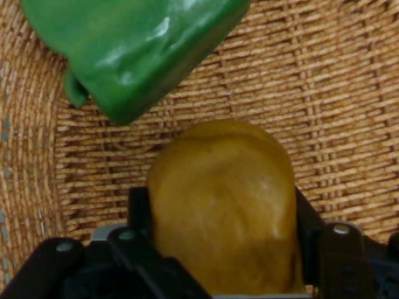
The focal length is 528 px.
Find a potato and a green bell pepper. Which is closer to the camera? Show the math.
Potato: at (227, 207), depth ≈ 16.0 cm
Green bell pepper: at (135, 15), depth ≈ 18.0 cm
Compare the depths: 16.0 < 18.0
Closer: potato
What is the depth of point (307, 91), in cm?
21.8
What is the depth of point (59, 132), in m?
0.251
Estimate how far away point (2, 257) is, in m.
0.236
